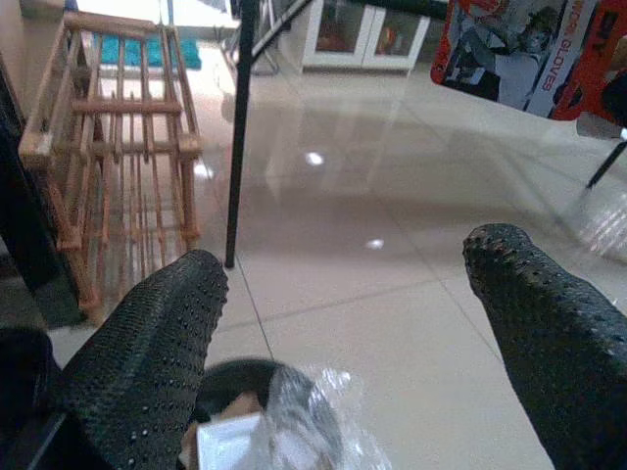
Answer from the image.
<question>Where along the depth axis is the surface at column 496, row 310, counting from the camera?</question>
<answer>~8.5 centimeters</answer>
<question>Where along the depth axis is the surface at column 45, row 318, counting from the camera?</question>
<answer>~75.1 centimeters</answer>
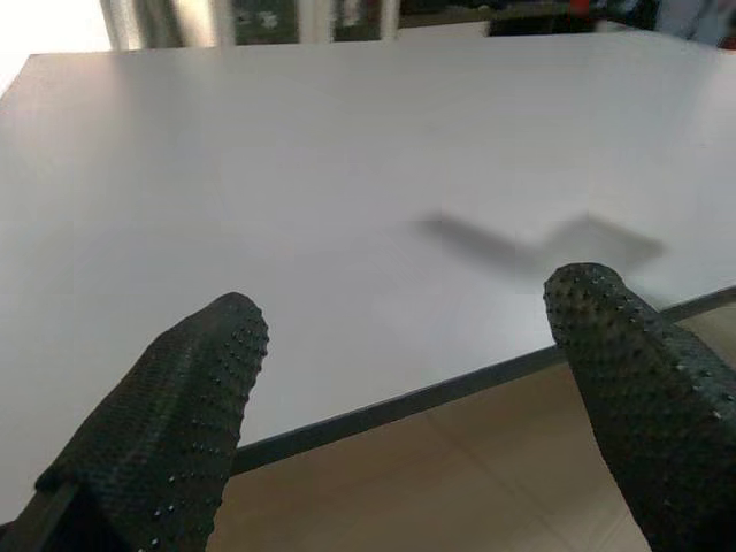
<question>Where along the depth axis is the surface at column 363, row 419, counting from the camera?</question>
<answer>~18.1 centimeters</answer>
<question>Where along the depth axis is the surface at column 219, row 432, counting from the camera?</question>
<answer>~7.3 centimeters</answer>
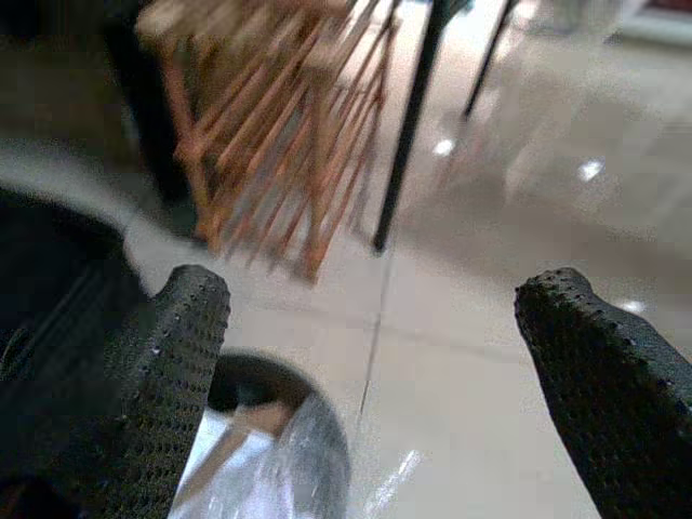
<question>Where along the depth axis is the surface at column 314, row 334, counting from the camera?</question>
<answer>~73.5 centimeters</answer>
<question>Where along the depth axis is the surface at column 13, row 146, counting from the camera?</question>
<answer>~92.9 centimeters</answer>
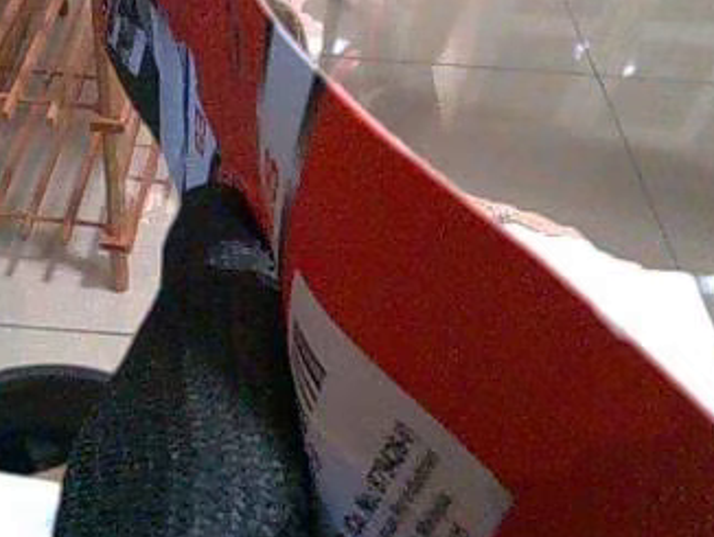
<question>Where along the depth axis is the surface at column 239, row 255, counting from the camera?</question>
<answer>~7.6 centimeters</answer>
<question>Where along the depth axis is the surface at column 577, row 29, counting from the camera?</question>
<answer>~137.0 centimeters</answer>
